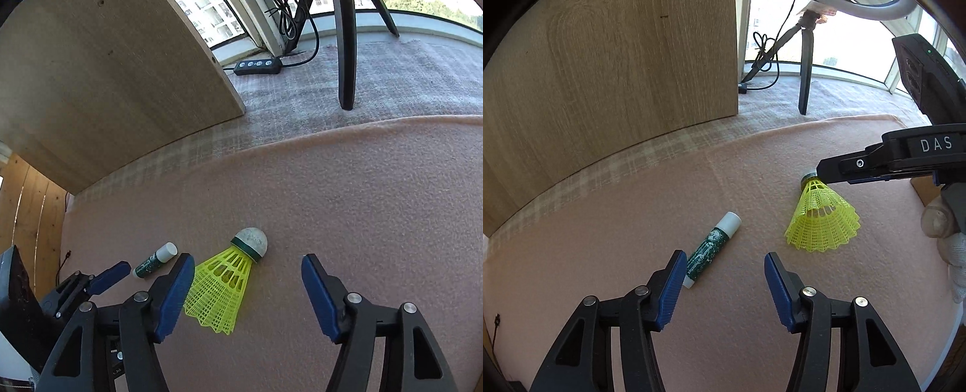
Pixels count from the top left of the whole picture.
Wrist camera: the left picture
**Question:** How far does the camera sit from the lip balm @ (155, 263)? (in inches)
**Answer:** 7.7

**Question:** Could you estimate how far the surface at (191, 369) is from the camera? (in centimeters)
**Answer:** 15.1

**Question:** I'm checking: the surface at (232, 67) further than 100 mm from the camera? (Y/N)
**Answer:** Y

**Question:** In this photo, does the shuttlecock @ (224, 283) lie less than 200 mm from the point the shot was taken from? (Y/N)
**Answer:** Y

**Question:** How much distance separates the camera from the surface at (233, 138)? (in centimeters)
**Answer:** 21.7

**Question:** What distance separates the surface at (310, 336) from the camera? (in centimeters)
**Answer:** 12.1

